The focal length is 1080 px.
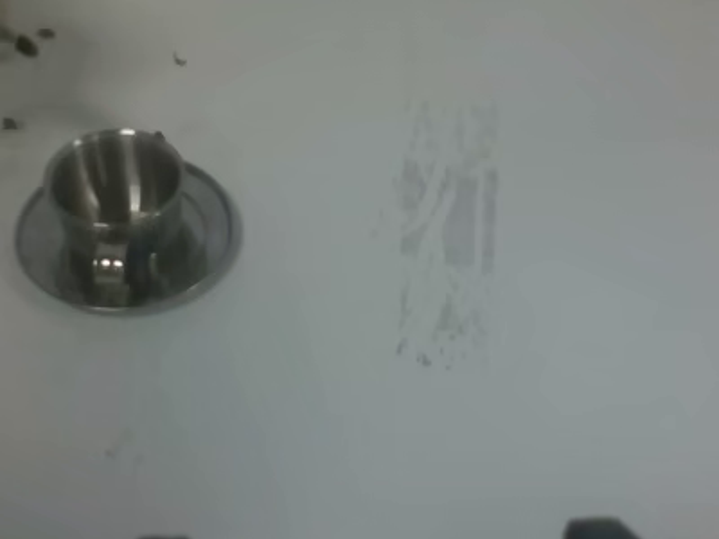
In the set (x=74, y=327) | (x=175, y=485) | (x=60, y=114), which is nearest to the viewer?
(x=175, y=485)

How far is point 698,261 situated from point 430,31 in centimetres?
19.3

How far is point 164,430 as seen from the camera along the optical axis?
407 millimetres

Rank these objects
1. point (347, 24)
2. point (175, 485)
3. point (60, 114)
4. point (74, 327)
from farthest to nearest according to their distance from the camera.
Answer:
point (347, 24) > point (60, 114) > point (74, 327) > point (175, 485)

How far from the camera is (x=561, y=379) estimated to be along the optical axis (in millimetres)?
431

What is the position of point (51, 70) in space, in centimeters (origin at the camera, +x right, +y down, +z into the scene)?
(-15.5, -10.0, 54.6)

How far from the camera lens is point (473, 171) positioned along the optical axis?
20.04 inches

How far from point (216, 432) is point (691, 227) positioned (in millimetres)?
232

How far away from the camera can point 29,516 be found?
380mm

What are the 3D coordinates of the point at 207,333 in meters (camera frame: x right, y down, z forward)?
(-0.062, 0.026, 0.439)

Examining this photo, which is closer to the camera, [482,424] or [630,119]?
[482,424]

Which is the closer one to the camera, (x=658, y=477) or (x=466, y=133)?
(x=658, y=477)

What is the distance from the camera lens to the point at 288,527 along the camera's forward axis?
0.38 m

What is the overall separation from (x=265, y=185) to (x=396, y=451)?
15.2 centimetres

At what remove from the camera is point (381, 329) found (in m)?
0.44

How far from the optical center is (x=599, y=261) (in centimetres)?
47.4

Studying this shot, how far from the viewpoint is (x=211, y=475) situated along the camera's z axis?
0.40 meters

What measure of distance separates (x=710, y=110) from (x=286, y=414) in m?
0.27

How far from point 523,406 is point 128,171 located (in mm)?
190

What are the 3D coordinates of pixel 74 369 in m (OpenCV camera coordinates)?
(-0.112, 0.039, 0.424)

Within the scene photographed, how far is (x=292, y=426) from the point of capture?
0.41 metres

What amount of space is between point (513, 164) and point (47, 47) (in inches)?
9.64

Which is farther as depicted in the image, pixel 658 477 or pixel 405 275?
pixel 405 275
